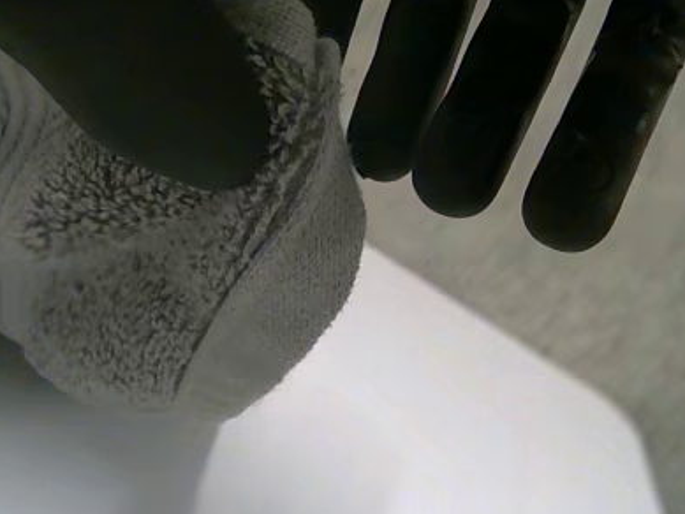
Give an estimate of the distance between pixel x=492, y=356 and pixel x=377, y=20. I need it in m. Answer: Estimated: 0.329 metres.
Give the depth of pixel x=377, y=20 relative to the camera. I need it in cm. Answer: Close to 64.8 centimetres.
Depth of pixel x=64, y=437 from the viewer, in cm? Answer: 29.5 centimetres or so.
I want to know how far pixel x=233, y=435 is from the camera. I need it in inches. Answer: 14.0 inches from the camera.
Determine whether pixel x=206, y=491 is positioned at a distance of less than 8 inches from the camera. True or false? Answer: False
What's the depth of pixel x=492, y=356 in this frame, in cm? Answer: Approximately 62.0 centimetres.
